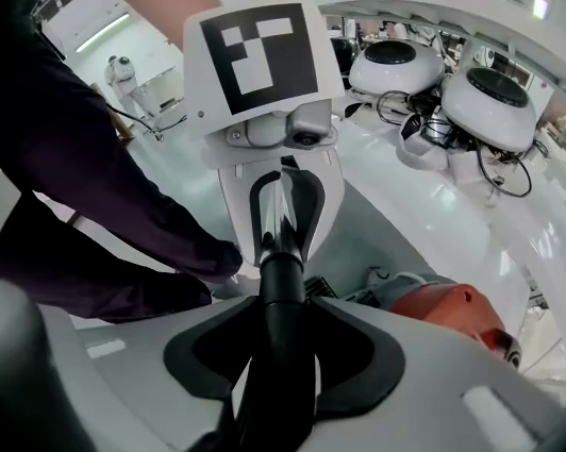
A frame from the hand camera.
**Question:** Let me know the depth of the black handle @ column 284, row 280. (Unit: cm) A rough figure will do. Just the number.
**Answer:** 11

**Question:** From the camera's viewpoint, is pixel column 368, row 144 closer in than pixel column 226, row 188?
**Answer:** no

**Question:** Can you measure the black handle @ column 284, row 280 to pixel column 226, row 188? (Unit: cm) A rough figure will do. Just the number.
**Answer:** 8

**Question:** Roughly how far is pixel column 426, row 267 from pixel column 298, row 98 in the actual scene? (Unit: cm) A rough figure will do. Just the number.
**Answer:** 71

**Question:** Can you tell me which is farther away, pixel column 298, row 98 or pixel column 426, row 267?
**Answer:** pixel column 426, row 267

